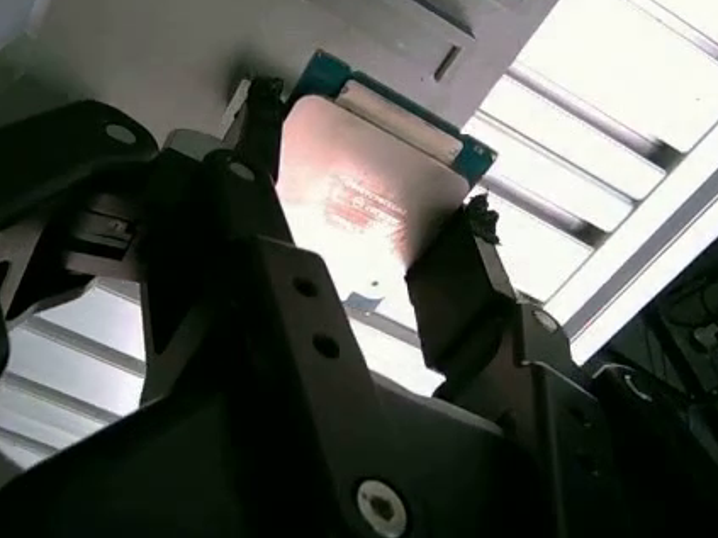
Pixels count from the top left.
pixel x=301, y=353 z distance from camera:
7 cm.
camera depth of pixel x=423, y=204:
15 cm.
closest to lens, pixel x=489, y=190 or pixel x=172, y=187:
Pixel x=172, y=187.
farther from viewpoint pixel x=33, y=99 vs pixel x=576, y=265:
Pixel x=576, y=265.
pixel x=460, y=95 camera range:
23 cm.
